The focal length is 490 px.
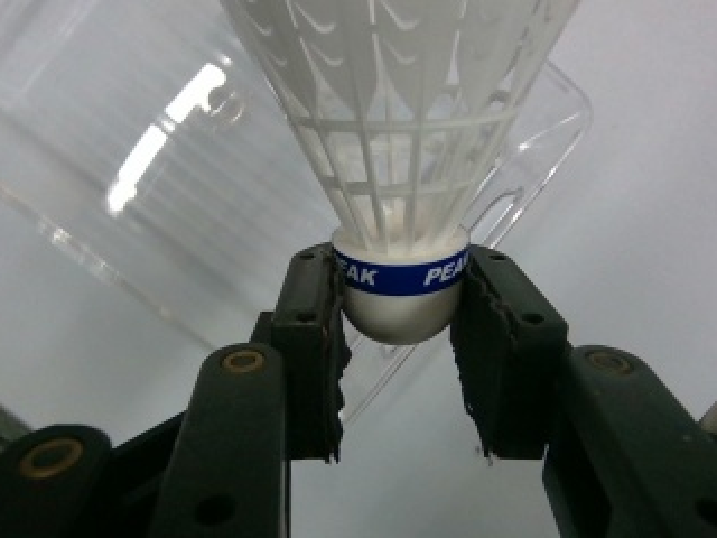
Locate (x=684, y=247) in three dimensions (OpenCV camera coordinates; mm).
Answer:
(178, -12, 266)

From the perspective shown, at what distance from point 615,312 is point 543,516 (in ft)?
0.404

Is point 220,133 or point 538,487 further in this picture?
point 538,487

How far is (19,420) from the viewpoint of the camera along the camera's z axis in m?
0.248

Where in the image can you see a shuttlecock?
[399,294]

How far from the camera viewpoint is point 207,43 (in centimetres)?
23.4

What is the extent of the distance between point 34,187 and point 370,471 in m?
0.226

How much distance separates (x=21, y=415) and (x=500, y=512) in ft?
0.866

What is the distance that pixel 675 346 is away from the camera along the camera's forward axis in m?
0.273

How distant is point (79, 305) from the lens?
243 mm

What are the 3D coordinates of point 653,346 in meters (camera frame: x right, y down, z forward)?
(0.164, 0.043, 0.271)

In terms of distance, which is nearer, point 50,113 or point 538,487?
point 50,113

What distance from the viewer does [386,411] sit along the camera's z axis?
262mm

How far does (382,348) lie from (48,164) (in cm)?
19.0

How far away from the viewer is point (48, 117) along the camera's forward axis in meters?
0.232

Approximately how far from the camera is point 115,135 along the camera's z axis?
0.235 metres

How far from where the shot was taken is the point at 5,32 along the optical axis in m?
0.226
